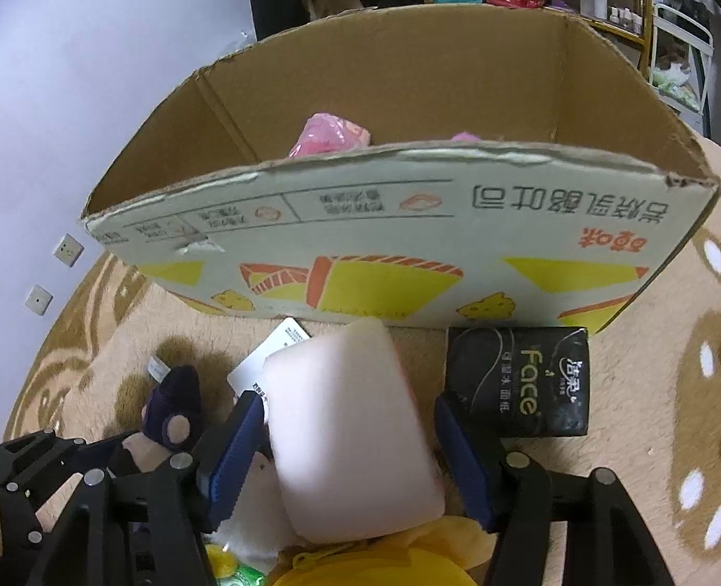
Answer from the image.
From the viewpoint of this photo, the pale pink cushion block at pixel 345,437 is 93 millimeters away.
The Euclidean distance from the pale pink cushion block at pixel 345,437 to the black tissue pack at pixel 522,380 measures 74 millimeters.
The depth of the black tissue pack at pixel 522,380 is 114 millimeters.
